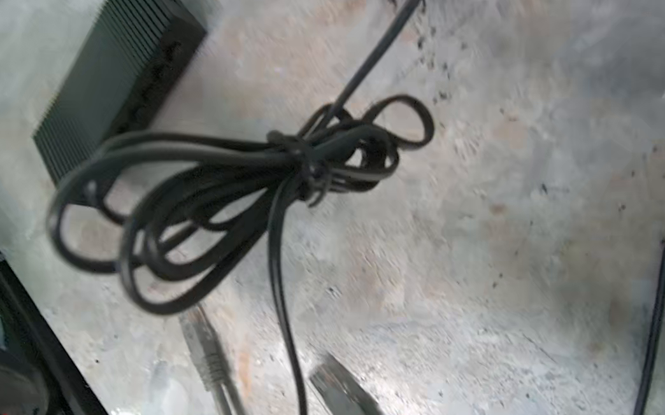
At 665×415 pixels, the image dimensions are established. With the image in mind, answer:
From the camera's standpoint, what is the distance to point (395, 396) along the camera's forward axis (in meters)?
0.19

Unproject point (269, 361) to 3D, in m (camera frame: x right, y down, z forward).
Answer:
(-0.033, 0.074, 0.218)

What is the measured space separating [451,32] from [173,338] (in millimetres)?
215

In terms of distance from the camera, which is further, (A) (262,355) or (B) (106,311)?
(B) (106,311)

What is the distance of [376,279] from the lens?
19.5cm

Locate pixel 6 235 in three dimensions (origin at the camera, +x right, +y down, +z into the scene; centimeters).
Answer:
(-28.8, 2.3, 35.9)

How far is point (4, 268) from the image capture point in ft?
1.18

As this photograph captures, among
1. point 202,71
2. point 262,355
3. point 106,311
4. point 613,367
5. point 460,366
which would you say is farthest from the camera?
point 106,311

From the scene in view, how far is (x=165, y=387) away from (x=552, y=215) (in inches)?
8.81

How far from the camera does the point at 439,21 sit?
191 mm

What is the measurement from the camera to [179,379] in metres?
0.25

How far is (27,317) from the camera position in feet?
1.09

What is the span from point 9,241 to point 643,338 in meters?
0.43

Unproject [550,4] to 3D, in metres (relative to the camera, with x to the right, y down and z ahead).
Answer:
(0.083, -0.073, 0.171)

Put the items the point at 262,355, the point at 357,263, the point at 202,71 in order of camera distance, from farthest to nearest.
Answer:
the point at 202,71 > the point at 262,355 > the point at 357,263

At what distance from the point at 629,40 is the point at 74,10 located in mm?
371

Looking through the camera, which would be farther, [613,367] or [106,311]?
[106,311]

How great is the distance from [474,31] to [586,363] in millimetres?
126

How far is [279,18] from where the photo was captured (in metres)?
0.23

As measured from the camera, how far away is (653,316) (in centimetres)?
14.6

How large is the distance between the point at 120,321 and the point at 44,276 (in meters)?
0.10

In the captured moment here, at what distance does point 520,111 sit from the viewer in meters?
0.17

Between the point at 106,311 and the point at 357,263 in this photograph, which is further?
the point at 106,311
